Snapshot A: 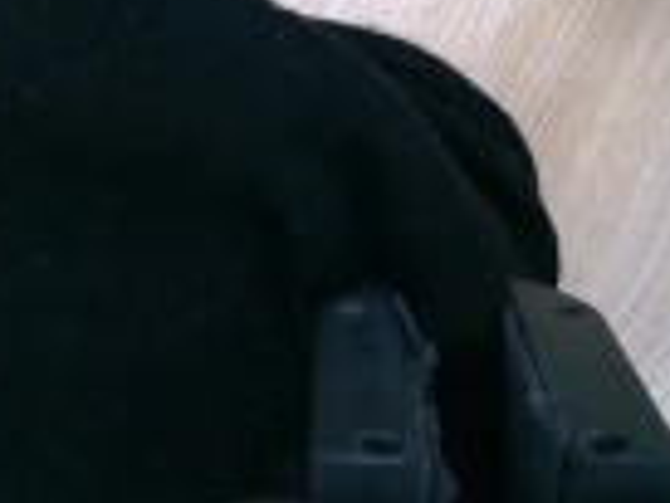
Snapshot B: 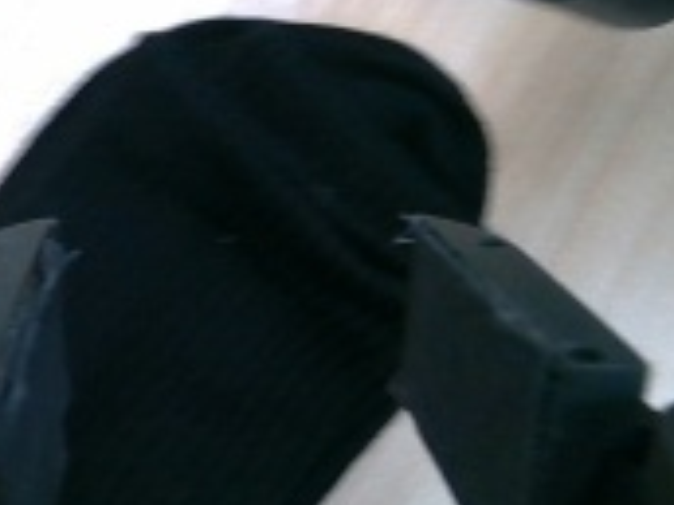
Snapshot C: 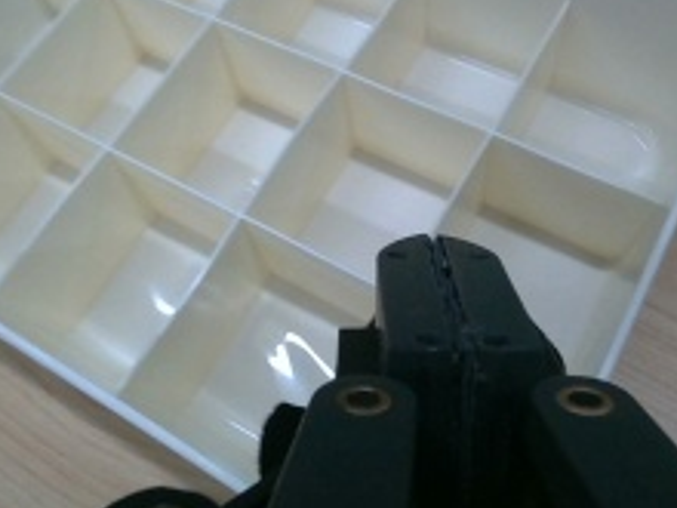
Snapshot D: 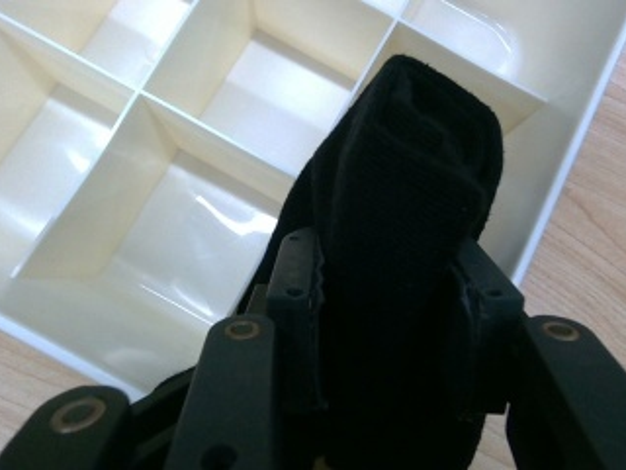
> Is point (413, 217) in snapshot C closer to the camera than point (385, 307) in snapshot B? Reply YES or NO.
NO.
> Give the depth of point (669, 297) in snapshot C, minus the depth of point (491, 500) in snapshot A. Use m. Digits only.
0.139
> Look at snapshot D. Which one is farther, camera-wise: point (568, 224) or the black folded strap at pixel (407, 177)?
point (568, 224)
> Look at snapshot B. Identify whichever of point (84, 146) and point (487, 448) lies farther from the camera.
point (84, 146)
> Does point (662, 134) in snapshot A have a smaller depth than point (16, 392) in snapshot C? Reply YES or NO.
YES.
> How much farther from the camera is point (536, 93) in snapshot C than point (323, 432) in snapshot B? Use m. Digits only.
0.080
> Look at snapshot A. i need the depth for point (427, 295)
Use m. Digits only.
0.096
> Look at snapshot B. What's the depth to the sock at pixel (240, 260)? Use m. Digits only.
0.173
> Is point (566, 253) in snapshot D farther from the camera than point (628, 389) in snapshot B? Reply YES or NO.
YES.
